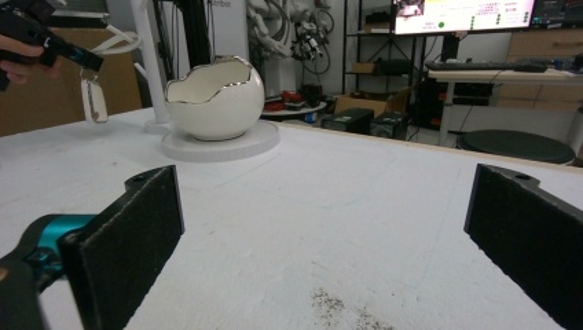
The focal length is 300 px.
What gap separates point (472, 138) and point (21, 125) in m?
1.697

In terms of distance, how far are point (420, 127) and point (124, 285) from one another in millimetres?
2791

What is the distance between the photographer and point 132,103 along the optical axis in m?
1.524

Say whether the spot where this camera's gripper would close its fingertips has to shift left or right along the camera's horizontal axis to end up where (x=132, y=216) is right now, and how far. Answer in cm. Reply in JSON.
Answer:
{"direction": "left", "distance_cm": 4.5}

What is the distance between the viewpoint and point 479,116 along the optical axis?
60.66 inches

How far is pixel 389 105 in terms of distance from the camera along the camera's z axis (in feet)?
8.003

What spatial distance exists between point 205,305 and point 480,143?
1.041m

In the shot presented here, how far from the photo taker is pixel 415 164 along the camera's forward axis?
0.341 metres

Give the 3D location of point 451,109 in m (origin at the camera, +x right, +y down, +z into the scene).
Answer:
(0.848, -0.292, 1.571)

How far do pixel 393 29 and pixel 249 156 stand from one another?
147.4cm

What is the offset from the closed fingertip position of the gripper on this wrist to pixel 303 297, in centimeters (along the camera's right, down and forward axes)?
(-0.2, 6.9, 5.7)

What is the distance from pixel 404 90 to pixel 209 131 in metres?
2.480

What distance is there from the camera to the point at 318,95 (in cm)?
335.9

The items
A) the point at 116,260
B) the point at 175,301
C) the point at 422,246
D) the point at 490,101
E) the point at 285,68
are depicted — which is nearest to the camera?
the point at 116,260

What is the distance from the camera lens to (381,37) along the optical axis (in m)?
2.973

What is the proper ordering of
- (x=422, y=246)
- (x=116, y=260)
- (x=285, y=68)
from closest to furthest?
(x=116, y=260)
(x=422, y=246)
(x=285, y=68)

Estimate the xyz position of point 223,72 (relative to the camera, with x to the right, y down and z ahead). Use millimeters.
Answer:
(-101, -137, 444)

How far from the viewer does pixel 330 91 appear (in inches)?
138.22

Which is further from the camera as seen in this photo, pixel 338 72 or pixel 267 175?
pixel 338 72

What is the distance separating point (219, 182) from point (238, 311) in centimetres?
17.3

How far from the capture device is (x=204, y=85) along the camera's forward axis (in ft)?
1.480

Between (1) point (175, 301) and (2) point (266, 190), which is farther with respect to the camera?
(2) point (266, 190)

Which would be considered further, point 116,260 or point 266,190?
point 266,190

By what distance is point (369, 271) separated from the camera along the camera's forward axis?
0.613ft

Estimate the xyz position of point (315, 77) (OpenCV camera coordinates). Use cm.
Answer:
(29.0, -103.1, 354.8)

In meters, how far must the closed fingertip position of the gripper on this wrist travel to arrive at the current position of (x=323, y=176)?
0.209

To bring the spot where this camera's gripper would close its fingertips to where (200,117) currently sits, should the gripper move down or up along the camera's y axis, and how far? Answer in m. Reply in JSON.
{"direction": "up", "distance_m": 0.065}
